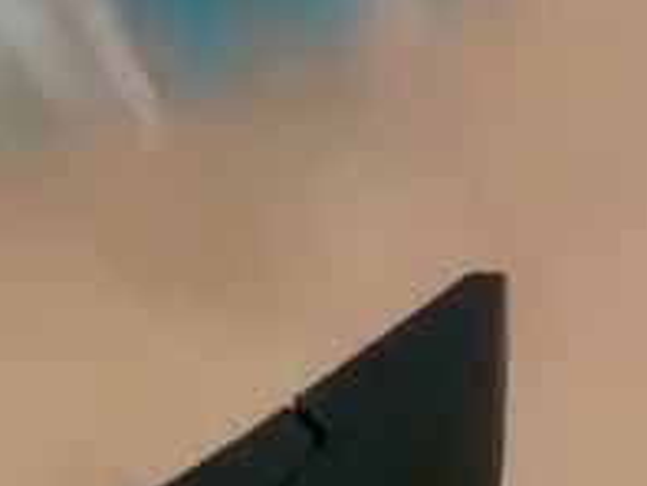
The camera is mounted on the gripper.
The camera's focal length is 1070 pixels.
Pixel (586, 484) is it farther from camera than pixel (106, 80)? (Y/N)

N

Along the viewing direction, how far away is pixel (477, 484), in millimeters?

90 mm

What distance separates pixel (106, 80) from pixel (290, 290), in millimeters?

69 mm

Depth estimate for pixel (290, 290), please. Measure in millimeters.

253 mm

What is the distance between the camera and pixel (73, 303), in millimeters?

257 mm

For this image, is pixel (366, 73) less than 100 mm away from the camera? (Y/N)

N

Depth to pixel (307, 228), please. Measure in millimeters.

258 mm

